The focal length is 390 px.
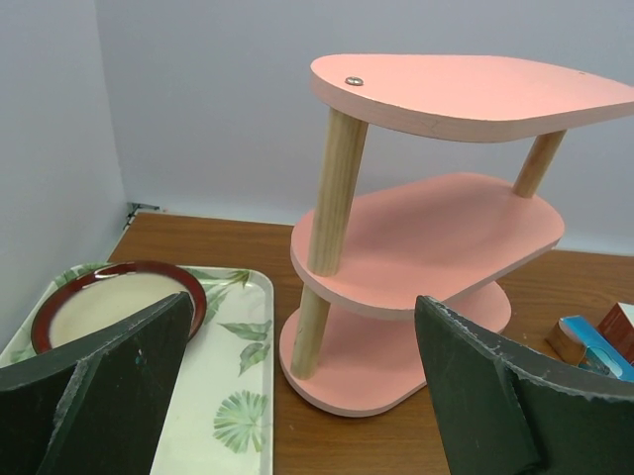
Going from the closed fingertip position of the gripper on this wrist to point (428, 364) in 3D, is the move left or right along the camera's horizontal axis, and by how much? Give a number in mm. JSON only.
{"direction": "right", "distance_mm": 44}

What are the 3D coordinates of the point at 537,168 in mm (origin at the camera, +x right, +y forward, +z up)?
(293, 525, 99)

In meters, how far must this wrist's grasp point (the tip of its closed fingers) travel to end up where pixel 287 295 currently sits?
0.457

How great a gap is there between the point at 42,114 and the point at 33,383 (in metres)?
0.536

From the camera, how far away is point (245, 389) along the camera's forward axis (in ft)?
1.487

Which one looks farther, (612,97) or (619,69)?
(619,69)

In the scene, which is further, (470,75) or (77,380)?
(470,75)

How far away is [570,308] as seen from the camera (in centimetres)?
66.7

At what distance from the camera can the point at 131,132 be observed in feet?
2.218

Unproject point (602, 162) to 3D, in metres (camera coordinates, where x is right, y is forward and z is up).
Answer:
(0.544, 0.742, 0.152)

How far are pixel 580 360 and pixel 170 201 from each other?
74.2cm

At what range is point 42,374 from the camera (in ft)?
0.240

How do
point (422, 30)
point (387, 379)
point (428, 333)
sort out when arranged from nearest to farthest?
point (428, 333), point (387, 379), point (422, 30)

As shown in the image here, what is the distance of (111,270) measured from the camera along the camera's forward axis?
0.560m

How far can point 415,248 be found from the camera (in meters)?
0.407

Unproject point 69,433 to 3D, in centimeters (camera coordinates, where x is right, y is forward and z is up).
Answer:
(-5.0, 7.6, -3.8)

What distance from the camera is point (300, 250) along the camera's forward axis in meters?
0.379

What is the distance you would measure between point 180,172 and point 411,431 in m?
0.581

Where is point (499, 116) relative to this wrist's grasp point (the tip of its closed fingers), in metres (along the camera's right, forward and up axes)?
(0.123, 0.102, 0.106)

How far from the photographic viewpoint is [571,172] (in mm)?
753

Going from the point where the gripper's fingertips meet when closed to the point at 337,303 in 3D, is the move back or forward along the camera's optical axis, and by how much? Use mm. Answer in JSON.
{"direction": "forward", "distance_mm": 195}

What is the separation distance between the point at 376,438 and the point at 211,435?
182 mm

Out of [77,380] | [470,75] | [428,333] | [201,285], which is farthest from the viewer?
[201,285]

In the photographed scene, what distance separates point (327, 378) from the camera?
0.455 m

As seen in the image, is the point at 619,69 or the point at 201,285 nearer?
the point at 201,285

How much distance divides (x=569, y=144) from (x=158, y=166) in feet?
2.525

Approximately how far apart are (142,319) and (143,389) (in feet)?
0.064
